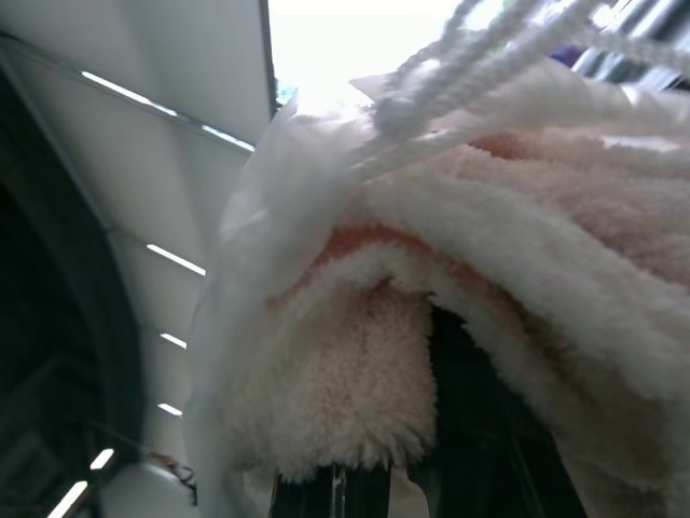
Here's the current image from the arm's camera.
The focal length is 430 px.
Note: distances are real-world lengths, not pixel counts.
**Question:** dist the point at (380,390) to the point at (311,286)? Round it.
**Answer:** Taking depth into account, the point at (380,390) and the point at (311,286) are 2 centimetres apart.

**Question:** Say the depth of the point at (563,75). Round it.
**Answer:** Measured from the camera, the point at (563,75) is 7 centimetres away.

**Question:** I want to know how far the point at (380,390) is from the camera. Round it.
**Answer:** From the viewpoint of this photo, the point at (380,390) is 6 centimetres away.

